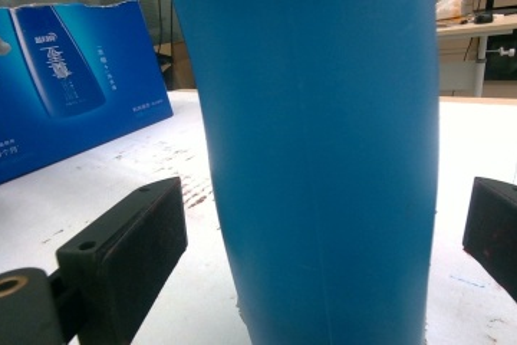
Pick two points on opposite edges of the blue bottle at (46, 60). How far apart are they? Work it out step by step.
Physical size ≈ 6.3 cm
Edge pixels: (30, 69), (76, 46)
Apparent size = sqrt((76 - 30)^2 + (69 - 46)^2) = 51 px
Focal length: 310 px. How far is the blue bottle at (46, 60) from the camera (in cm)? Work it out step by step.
Depth = focal length * physical size / apparent size = 310 * 6.3 / 51 = 38.3 cm
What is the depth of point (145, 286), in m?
0.072
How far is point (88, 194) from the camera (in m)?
0.326
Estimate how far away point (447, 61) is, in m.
1.584
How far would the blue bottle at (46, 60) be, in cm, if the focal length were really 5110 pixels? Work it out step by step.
Depth = focal length * physical size / apparent size = 5110 * 6.3 / 51 = 631.2 cm
